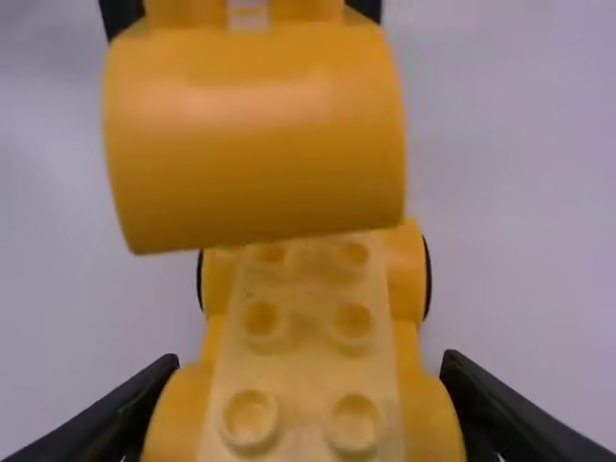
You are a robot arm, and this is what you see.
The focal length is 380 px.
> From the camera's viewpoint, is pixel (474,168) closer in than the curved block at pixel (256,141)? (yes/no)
no
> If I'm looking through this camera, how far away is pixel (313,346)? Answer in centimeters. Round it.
roughly 7 cm
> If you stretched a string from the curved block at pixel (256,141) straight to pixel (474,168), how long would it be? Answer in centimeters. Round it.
roughly 15 cm
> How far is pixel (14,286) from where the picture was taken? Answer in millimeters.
roughly 127 mm
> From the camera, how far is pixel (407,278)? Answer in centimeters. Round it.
roughly 9 cm
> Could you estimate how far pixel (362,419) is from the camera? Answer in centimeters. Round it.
roughly 6 cm
